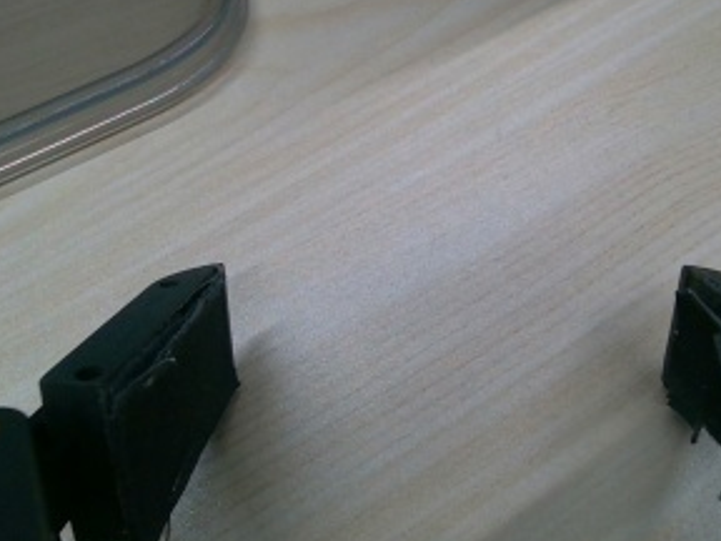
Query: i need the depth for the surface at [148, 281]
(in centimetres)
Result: Roughly 11.4 centimetres from the viewpoint.
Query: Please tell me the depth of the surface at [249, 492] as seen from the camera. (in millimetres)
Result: It's 92 millimetres away.
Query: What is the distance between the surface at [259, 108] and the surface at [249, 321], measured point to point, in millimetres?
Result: Approximately 56 millimetres.
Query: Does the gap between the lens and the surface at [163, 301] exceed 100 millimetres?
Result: No
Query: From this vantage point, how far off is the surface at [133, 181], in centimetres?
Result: It's about 12.6 centimetres away.
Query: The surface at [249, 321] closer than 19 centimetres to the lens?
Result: Yes
